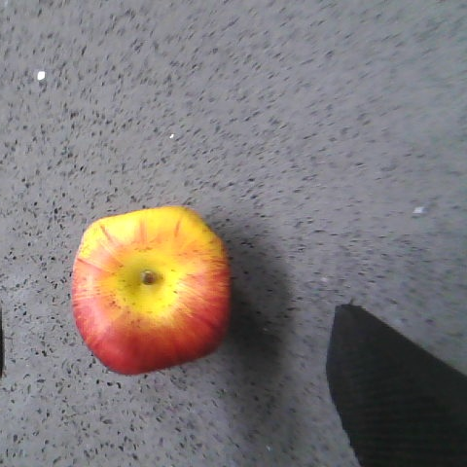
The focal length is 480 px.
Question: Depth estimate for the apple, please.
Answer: Around 18.2 cm

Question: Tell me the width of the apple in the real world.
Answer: Around 6.0 cm

